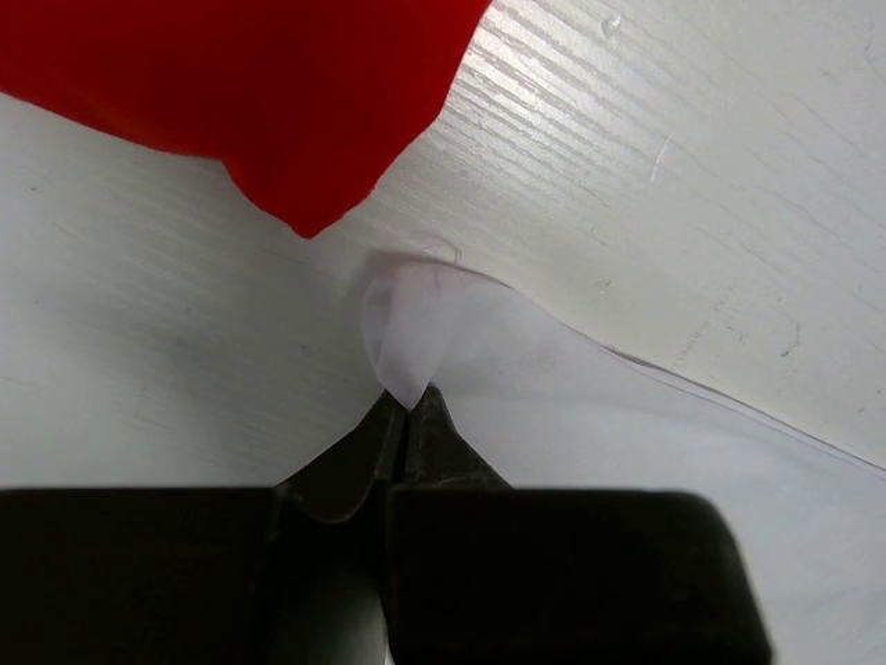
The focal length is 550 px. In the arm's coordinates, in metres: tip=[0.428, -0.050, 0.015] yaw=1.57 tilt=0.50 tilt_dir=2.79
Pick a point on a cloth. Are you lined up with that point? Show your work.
Cloth: at (558, 412)
Going straight down, the gripper lands at: (411, 394)
Offset right in the picture ≈ 0.044 m
Offset up in the picture ≈ -0.010 m
Picture right, in the arm's axes = (cos(yaw), sin(yaw)) = (cos(1.57), sin(1.57)) = (0.001, 1.000)
Picture up, in the arm's axes = (-sin(yaw), cos(yaw)) = (-1.000, 0.001)
Move = offset right · picture right + offset up · picture up = 0.044 · (0.001, 1.000) + (-0.010) · (-1.000, 0.001) = (0.010, 0.044) m
Goal = tip + move = (0.428, -0.050) + (0.010, 0.044) = (0.438, -0.006) m
Length of the move = √(0.010² + 0.044²) = 0.045 m
Lined up (within 0.02 m)? 0.045 ≥ 0.02, so no
